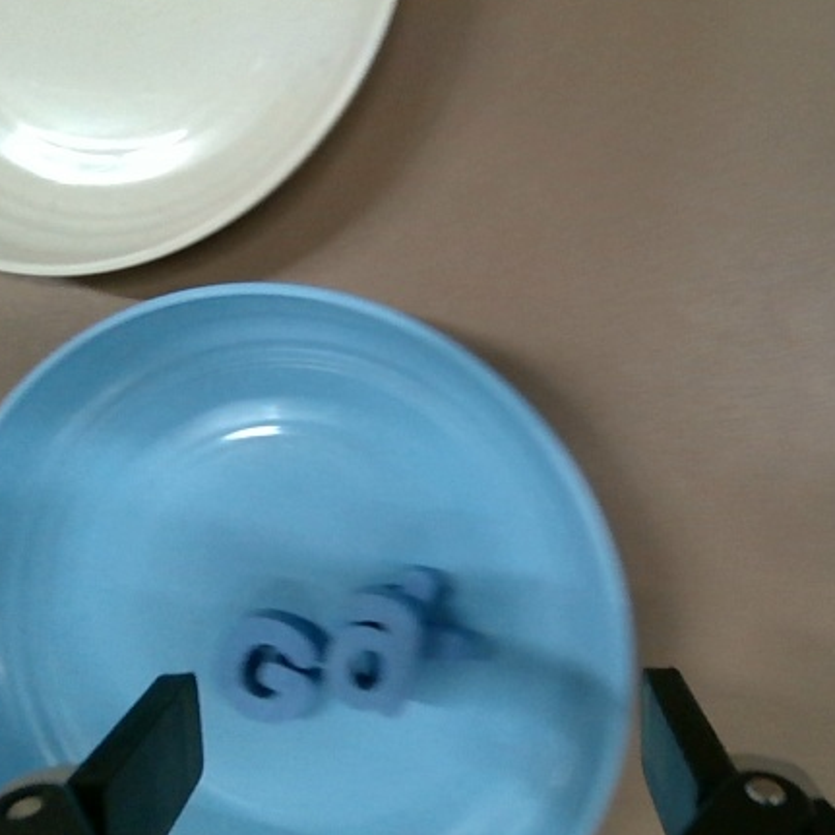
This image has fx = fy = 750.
Q1. Is the arm lined up on the blue plate near 241,452, give or take 5 centimetres?
A1. no

Q2. How far ahead of the fingertips is the blue plate near 241,452, measured along the gripper's pointing direction? Roughly is fine.
A2. 6 centimetres

